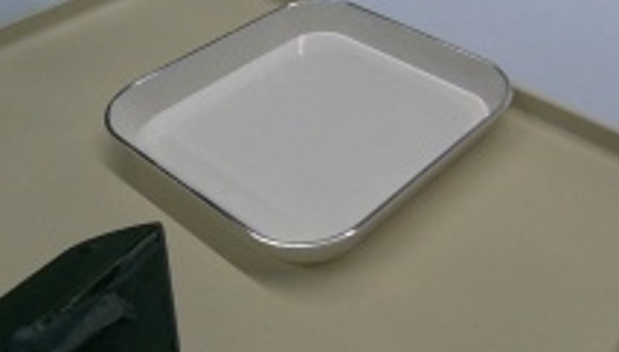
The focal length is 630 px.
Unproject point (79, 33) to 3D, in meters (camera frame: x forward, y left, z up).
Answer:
(0.411, 0.133, 0.084)

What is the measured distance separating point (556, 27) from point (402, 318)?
227 mm

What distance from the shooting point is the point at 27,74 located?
38.2 cm

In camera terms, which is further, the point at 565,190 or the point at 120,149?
the point at 120,149

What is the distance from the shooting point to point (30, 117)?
0.352 meters

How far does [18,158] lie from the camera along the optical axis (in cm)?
32.8

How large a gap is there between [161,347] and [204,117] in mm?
256

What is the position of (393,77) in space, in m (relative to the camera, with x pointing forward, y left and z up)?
(0.339, -0.046, 0.053)

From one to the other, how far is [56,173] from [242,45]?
116 millimetres

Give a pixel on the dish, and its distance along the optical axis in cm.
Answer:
(312, 120), 32.1 cm

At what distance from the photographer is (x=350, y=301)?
23.8 centimetres

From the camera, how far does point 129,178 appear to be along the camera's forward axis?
30.7 centimetres

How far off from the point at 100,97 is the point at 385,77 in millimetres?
150

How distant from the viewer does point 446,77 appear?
32.8 centimetres

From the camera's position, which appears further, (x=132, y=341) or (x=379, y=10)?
(x=379, y=10)

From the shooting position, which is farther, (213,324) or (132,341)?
(213,324)

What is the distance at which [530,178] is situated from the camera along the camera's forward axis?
0.270 meters

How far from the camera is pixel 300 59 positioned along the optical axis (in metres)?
0.363
